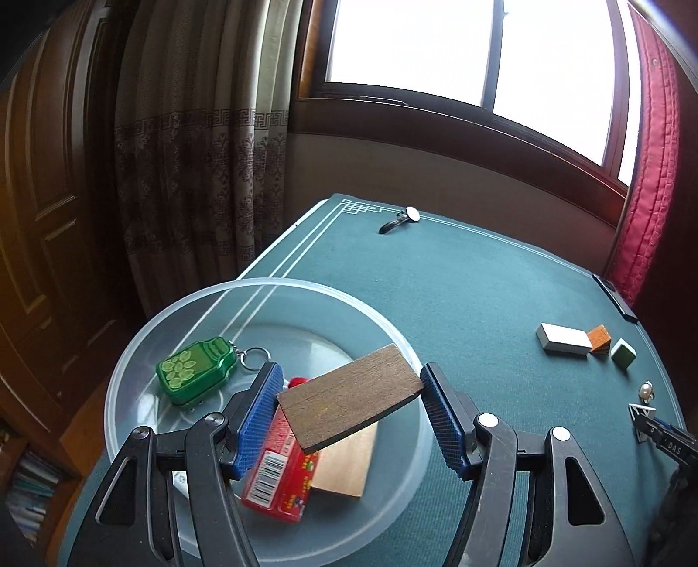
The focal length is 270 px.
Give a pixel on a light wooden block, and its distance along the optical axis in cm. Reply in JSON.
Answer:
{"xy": [345, 465], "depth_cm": 13.4}

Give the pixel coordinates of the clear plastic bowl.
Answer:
(144, 349)

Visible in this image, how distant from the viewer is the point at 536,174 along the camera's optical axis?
549 millimetres

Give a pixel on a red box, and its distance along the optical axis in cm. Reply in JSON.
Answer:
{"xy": [279, 476], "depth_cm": 11.4}

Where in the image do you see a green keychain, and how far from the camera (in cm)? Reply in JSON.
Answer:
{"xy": [194, 371], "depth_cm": 16.5}

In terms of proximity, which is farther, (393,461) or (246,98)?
(246,98)

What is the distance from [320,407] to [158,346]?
0.168 meters

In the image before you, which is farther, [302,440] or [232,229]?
[232,229]

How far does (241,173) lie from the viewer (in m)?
0.635

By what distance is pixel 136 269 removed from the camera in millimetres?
751

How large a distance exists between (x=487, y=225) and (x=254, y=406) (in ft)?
2.510

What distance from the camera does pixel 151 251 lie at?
0.723 metres

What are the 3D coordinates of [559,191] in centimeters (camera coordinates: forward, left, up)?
(54.5, -59.9, 29.6)

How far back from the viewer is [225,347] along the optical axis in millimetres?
188

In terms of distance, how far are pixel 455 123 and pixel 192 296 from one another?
2.310ft

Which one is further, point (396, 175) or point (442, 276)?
point (396, 175)

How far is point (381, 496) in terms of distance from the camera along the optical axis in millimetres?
132

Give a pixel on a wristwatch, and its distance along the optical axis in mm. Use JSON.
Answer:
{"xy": [402, 219], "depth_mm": 447}

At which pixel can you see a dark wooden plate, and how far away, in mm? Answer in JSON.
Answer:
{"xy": [351, 401], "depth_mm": 101}

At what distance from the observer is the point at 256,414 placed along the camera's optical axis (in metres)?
0.082

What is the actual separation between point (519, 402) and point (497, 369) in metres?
0.042

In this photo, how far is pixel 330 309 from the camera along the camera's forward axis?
238 mm

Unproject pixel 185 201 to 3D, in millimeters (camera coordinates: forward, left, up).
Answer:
(679, 503, 289)
